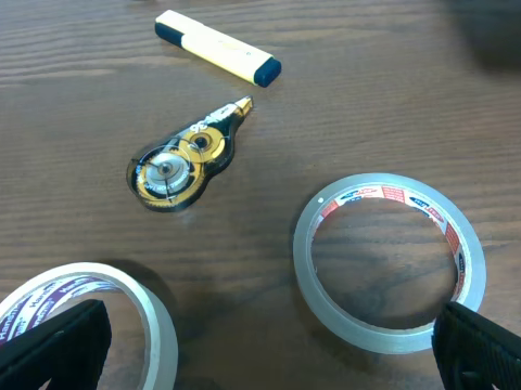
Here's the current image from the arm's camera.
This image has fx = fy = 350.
<question>To keep a tool well away from the yellow-black correction tape dispenser, on which side of the tape roll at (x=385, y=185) should it wait, left or right in the image?
a: left
b: right</question>
<answer>b</answer>
<question>Which direction, as seen by the camera, would carry the yellow-black correction tape dispenser toward the tape roll rather than away from it: left or right?
a: right
b: left</question>
<answer>a</answer>
